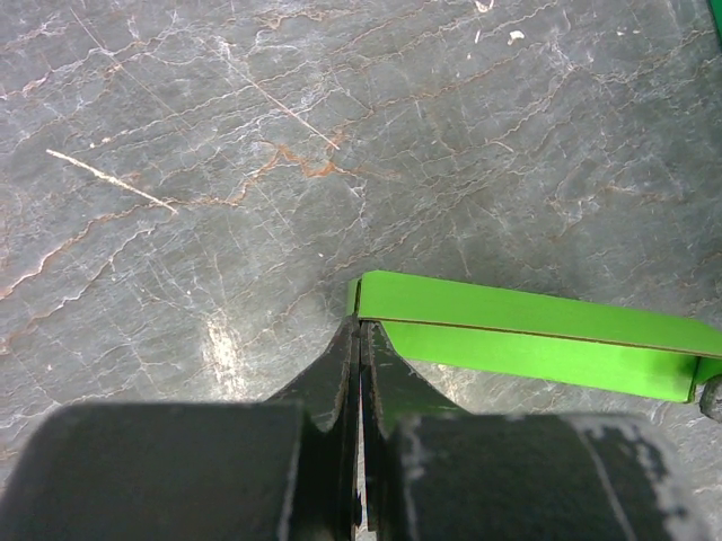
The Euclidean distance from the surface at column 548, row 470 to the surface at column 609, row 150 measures 26.9 centimeters.
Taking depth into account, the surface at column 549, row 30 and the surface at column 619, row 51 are 4.4 centimeters apart.
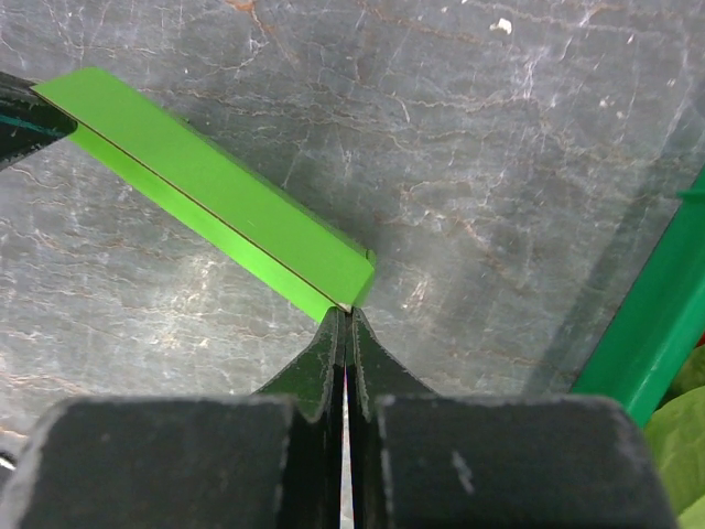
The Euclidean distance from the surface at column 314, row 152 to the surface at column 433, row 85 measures 7.1 centimeters.
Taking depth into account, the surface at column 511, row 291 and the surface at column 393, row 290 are 6.4 centimeters apart.
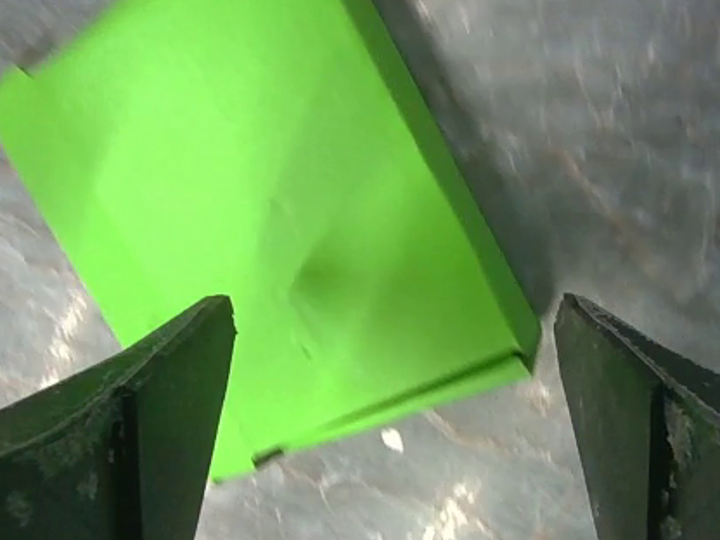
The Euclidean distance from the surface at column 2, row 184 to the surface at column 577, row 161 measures 19.9 centimeters.
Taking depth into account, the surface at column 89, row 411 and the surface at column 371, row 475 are 14.8 centimeters apart.
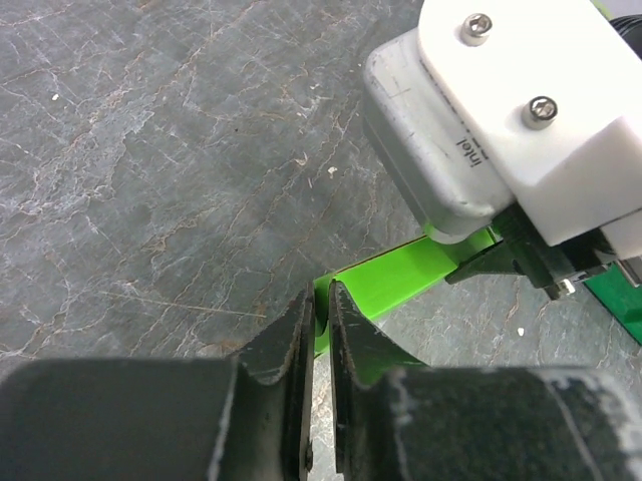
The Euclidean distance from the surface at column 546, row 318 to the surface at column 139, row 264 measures 32.3 centimeters.
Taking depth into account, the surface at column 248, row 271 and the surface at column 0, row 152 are 15.0 centimeters apart.
